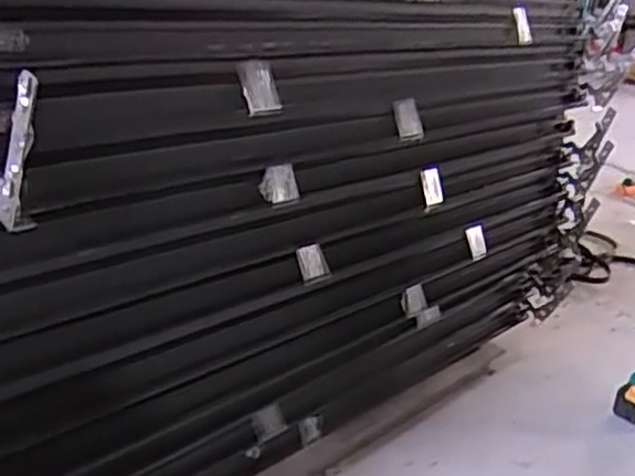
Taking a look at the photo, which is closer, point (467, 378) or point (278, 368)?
point (278, 368)

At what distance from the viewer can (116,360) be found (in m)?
0.902

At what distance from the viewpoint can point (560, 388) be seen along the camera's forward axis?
65.32 inches

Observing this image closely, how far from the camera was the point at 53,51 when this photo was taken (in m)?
0.702

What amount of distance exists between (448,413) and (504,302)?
0.319 m

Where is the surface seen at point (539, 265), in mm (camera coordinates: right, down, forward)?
(501, 62, 1732)

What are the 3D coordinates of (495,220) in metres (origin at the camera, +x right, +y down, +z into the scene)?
(0.339, -0.034, 1.469)

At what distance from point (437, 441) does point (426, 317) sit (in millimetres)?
241

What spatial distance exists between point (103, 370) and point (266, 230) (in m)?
0.269

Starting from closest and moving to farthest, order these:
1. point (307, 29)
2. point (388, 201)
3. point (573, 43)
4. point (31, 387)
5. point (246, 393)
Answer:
point (31, 387) → point (307, 29) → point (246, 393) → point (388, 201) → point (573, 43)

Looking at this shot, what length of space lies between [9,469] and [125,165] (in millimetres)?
340

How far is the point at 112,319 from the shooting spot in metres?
0.886

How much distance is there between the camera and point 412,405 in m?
1.456

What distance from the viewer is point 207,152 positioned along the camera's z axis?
0.895 m

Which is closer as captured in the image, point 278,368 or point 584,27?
point 278,368

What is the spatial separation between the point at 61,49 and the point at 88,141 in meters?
0.102

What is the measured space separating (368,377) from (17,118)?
0.858m

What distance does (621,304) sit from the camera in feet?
6.854

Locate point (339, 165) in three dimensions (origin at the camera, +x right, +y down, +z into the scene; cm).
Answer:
(3.1, -9.9, 106.7)

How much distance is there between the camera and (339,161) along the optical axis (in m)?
1.063

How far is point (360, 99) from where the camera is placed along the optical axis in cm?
105.5

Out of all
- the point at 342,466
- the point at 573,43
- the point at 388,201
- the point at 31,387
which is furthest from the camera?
the point at 573,43

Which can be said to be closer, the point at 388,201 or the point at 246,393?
the point at 246,393
